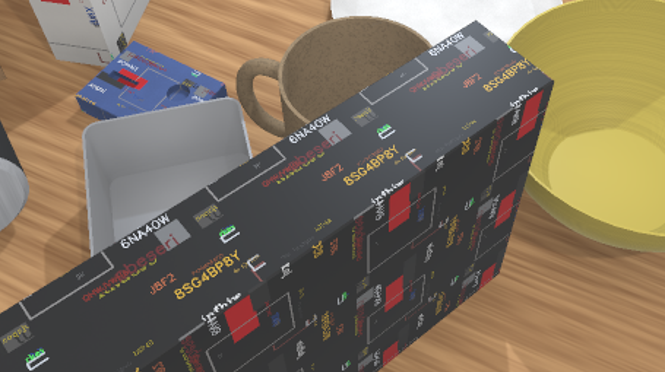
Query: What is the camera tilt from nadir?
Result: 35°
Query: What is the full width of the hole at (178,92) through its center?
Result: 15 mm
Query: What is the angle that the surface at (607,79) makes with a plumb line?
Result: 38°
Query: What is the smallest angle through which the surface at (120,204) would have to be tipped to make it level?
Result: 1°
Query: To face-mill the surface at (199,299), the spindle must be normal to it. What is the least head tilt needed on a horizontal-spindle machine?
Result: 90°
